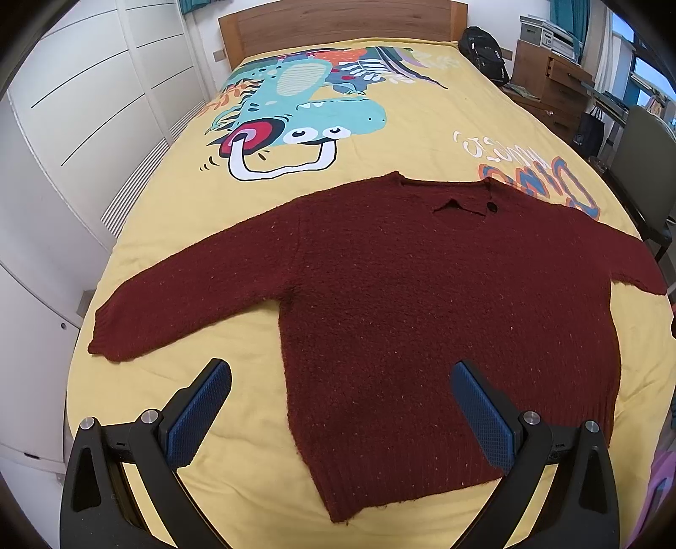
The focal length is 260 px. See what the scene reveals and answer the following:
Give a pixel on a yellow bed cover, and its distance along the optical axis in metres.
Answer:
[422,139], 0.497 metres

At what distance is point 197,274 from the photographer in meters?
0.350

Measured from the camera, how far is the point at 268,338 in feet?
0.986

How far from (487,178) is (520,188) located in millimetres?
87

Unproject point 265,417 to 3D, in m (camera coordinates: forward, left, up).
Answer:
(0.255, 0.085, -0.149)

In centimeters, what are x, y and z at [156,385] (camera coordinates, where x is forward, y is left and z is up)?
(27.9, 26.1, -14.2)

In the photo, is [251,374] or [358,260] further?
[358,260]

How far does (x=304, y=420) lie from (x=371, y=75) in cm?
119.9

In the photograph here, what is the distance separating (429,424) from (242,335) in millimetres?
241

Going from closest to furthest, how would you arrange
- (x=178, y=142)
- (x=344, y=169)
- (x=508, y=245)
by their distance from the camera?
(x=508, y=245) < (x=344, y=169) < (x=178, y=142)

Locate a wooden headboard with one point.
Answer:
[338,25]

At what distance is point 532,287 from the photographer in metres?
0.289

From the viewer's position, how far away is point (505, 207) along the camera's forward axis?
0.362 m

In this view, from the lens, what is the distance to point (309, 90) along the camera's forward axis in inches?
29.85

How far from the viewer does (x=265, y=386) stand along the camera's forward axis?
0.896 ft

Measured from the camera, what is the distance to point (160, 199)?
501 millimetres

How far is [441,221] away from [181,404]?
14.92 inches

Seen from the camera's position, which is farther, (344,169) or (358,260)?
(344,169)

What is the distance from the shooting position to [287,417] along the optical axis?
0.244m

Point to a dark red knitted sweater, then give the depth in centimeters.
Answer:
[422,295], 30.4 centimeters
